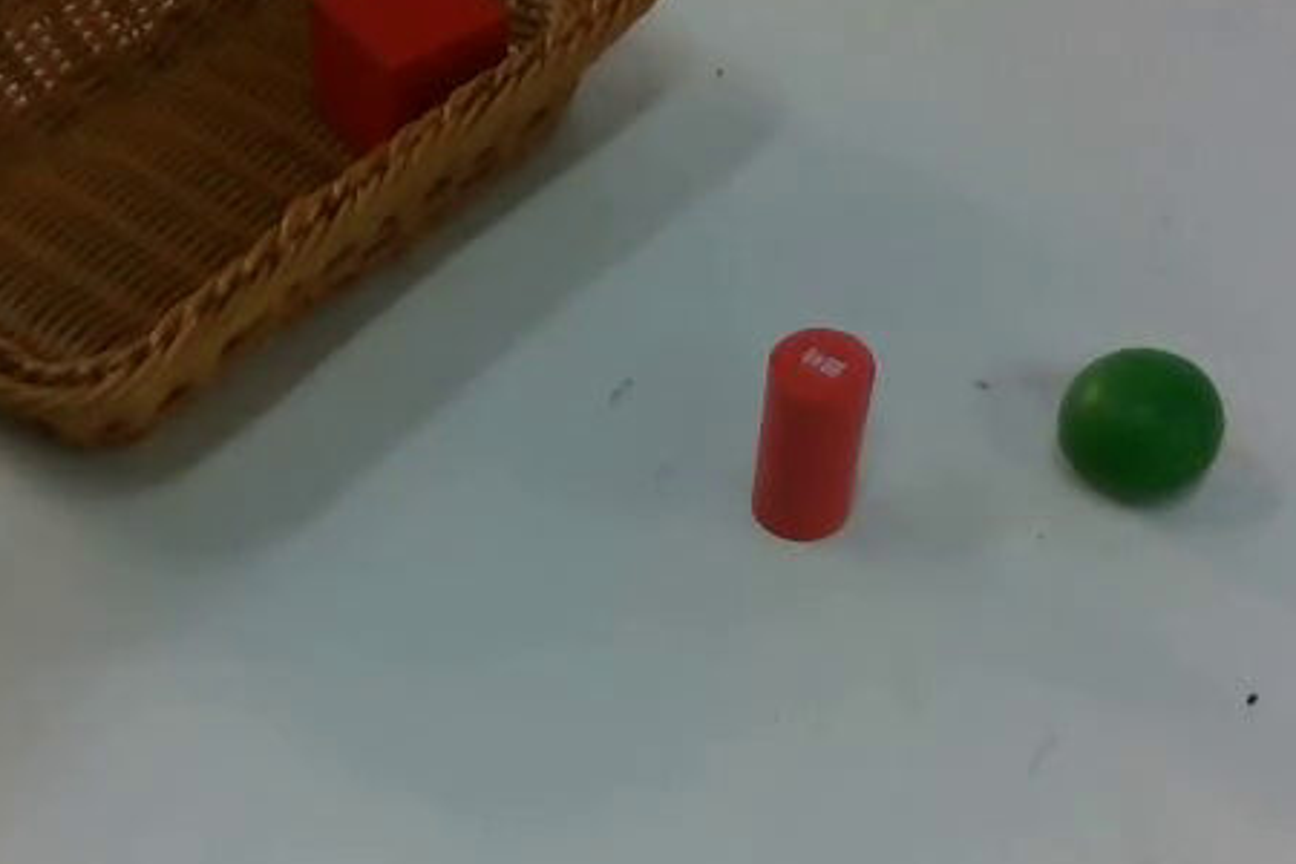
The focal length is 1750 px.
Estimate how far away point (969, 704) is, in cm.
47.1
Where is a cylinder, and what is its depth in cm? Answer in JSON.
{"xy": [813, 433], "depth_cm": 47.5}
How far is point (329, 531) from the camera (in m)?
0.521
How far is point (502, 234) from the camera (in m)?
0.608
